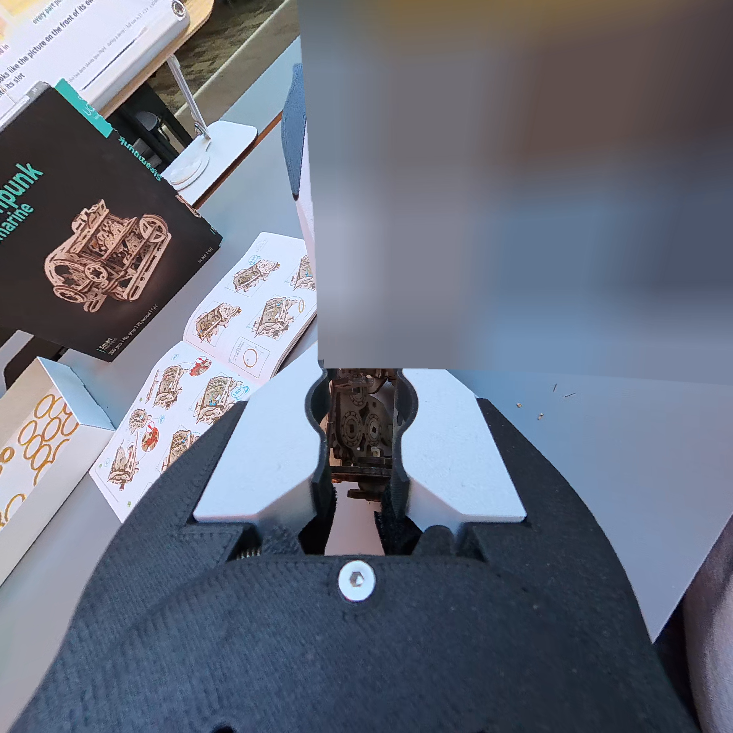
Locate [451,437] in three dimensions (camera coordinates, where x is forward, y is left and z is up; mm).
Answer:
(81, -22, -19)

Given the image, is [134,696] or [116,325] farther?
[116,325]

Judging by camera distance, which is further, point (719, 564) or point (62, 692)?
point (719, 564)

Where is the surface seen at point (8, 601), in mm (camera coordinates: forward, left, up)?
(269, 314, -206)

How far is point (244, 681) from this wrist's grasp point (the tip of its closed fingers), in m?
0.126

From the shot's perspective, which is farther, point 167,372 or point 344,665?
point 167,372

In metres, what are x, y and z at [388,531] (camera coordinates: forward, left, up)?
(0.180, -0.013, -0.097)

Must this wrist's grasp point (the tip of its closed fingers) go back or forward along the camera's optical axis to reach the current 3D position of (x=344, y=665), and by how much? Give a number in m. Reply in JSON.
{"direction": "back", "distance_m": 0.111}

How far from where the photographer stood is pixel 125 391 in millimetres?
330

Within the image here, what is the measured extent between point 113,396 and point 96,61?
1.161 feet

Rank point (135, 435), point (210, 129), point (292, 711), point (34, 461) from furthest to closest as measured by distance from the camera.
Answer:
point (210, 129)
point (34, 461)
point (135, 435)
point (292, 711)

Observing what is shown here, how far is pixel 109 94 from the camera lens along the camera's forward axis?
0.331 metres

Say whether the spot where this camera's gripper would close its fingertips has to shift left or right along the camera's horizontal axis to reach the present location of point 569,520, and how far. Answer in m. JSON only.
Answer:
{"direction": "right", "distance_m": 0.042}

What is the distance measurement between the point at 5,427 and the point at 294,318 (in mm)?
392

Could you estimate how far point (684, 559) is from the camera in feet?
0.443

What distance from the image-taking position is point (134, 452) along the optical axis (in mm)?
279

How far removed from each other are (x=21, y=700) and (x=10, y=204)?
0.376m

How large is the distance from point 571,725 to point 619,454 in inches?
6.31

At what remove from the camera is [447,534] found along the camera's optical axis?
60 millimetres

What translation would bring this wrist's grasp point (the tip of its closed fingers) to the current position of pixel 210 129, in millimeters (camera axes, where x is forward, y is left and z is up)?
(375, 267, 393)

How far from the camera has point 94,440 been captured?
0.293 meters

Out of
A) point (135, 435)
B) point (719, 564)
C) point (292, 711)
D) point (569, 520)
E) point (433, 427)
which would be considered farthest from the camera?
point (135, 435)

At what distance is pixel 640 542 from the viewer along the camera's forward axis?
142 millimetres

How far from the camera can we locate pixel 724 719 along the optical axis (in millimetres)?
137

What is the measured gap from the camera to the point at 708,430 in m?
0.149

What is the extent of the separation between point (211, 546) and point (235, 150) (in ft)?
1.834
